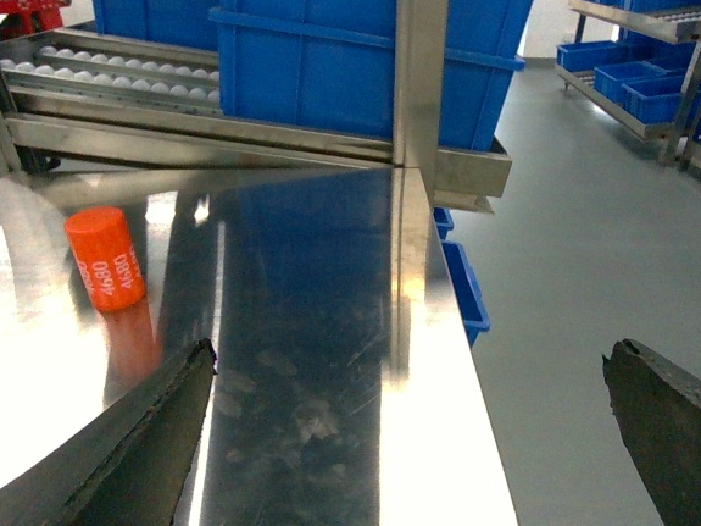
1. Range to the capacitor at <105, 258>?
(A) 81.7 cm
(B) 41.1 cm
B
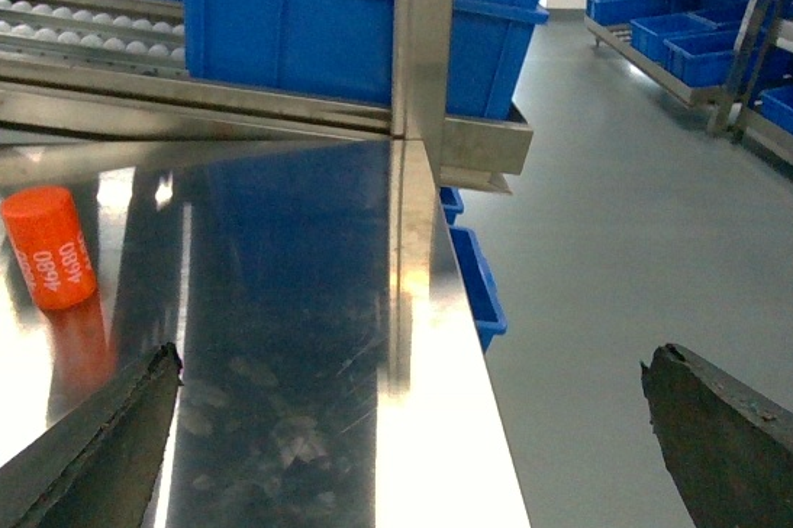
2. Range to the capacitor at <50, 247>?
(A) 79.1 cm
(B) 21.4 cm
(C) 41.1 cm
C
